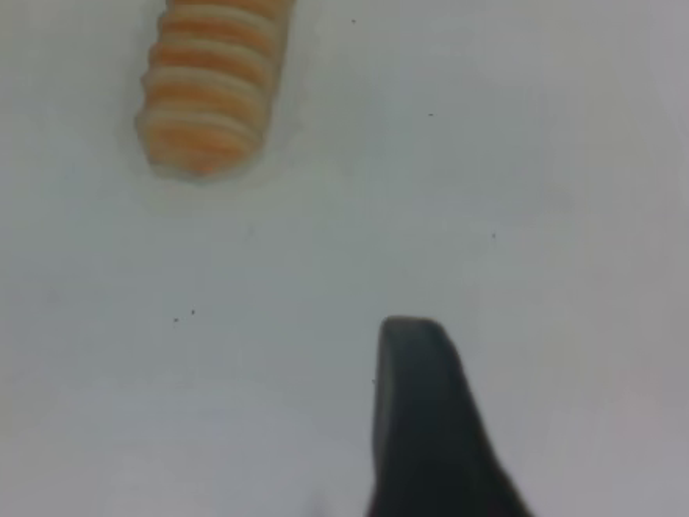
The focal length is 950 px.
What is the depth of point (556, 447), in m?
0.42
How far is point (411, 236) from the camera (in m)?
0.46
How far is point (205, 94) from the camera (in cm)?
43.8
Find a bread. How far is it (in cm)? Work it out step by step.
Pixel: (210, 80)
Edges: (159, 26), (282, 54)
Apparent size = √((282 - 159)² + (54 - 26)²) = 126 px
Real size ≈ 6.1 cm
Distance = focal length × real size / apparent size = 950 × 6.1 / 126 = 46.0 cm
